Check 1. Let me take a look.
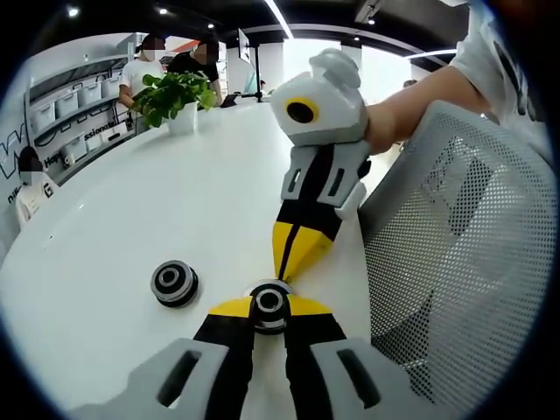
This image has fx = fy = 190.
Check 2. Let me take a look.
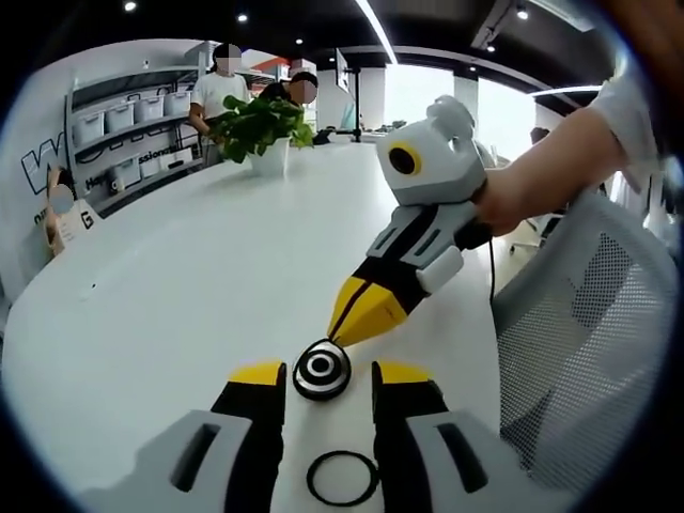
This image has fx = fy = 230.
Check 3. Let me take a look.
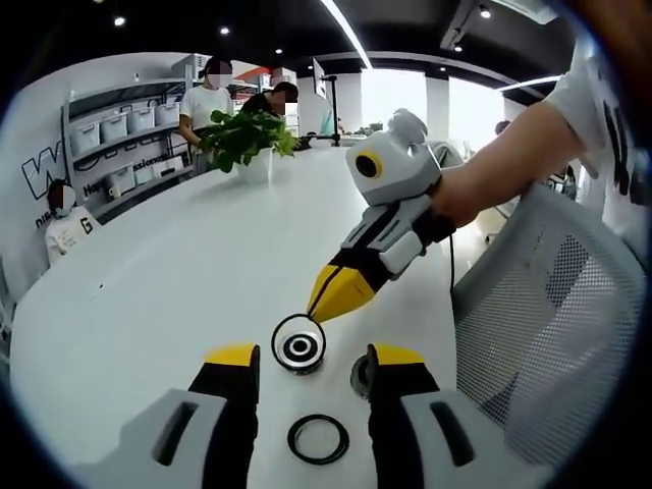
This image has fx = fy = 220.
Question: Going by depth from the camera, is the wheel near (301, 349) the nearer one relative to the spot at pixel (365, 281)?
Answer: No

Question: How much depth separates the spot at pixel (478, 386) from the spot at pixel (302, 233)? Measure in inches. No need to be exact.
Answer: 11in

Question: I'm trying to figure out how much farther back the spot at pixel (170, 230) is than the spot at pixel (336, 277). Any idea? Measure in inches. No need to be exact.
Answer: 12in

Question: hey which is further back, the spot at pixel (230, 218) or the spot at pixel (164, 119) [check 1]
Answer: The spot at pixel (164, 119)

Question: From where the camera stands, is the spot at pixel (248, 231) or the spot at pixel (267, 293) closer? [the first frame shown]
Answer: The spot at pixel (267, 293)

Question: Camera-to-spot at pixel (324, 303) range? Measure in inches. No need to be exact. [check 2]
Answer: 9in

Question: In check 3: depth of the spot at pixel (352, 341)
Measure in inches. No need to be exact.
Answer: 8in

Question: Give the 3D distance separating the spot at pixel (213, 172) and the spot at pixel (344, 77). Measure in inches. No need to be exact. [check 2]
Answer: 59in

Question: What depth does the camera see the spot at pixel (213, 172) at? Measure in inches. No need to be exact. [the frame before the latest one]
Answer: 36in

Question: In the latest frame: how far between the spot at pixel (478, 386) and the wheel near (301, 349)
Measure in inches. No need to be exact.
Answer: 7in

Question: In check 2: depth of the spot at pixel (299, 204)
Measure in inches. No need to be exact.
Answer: 19in

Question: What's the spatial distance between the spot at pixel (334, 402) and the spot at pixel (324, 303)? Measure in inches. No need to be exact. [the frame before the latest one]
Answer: 4in

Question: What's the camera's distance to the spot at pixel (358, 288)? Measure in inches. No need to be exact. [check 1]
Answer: 6in

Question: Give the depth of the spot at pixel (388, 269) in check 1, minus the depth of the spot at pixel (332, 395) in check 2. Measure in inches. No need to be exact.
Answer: 1in

